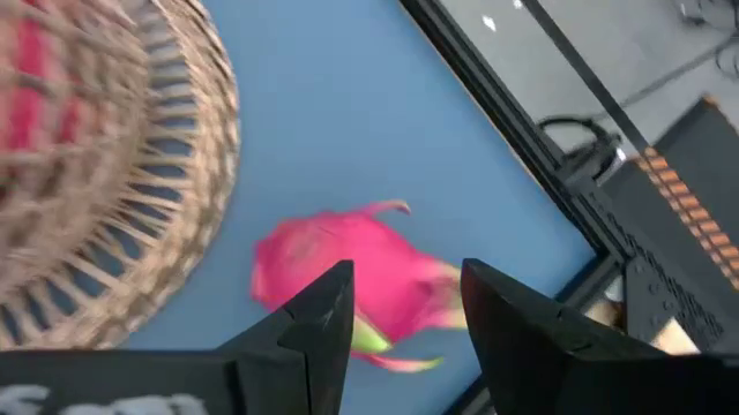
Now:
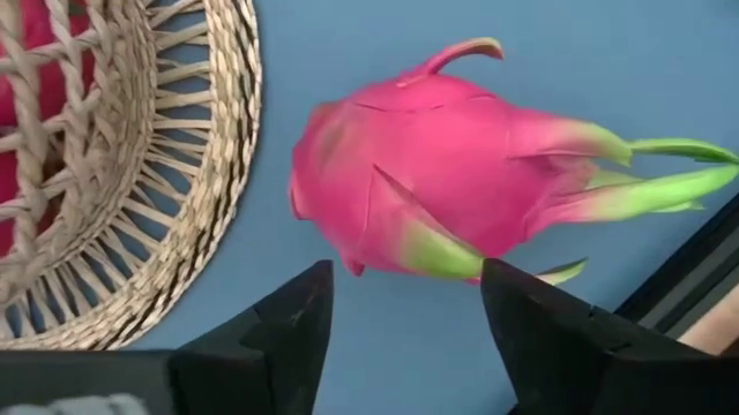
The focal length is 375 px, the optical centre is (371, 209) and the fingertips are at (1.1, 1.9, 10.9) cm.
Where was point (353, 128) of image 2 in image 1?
[317, 245]
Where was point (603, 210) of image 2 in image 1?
[455, 322]
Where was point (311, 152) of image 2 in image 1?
[281, 256]
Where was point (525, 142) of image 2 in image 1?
[421, 272]
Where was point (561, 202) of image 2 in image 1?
[433, 314]
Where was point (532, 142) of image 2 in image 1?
[425, 273]
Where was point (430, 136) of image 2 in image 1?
[368, 259]
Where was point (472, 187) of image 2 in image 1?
[389, 295]
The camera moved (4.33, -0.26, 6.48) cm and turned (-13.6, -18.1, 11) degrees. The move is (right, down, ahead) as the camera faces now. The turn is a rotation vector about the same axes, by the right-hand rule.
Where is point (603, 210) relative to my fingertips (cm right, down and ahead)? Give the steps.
Match in image 1: (455, 322)
Lens distortion: small
With the camera's turn undone = (455, 322) rotated by (13.6, 18.1, -11) degrees = (602, 207)
Shift in y = 207 - 210 = -3 px, too small to triangulate
Depth: about 14.2 cm
Right of the camera = (x - centre x) * depth / focal length = (603 - 371) * 14.2 / 375 = 8.8 cm
Down from the camera = (y - centre y) * depth / focal length = (210 - 209) * 14.2 / 375 = 0.0 cm
Offset = (right, down, depth) - fingertips = (8.8, 0.0, 14.2) - (1.1, 1.9, 10.9) = (7.7, -1.9, 3.3) cm
Between the fingers? no
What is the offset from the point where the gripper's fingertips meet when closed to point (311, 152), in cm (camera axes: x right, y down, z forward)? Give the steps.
Match in image 1: (281, 256)
Lens distortion: small
With the camera's turn undone = (281, 256) rotated by (13.6, 18.1, -11) degrees = (403, 171)
Shift in x = 403 - 311 = 92 px
Pixels from centre = 403 - 371 = 32 px
Depth = (focal length * move right - pixels from centre * move ahead) / shift = (375 * 4.33 - 32 * 6.48) / 92 = (1623.75 - 207.36) / 92 = 1416.39 / 92 = 15.4 cm
Right of the camera = (x - centre x) * depth / focal length = (311 - 371) * 15.4 / 375 = -2.5 cm
Down from the camera = (y - centre y) * depth / focal length = (152 - 209) * 15.4 / 375 = -2.3 cm
Offset = (right, down, depth) - fingertips = (-2.5, -2.3, 15.4) - (1.1, 1.9, 10.9) = (-3.6, -4.2, 4.5) cm
Between the fingers? no
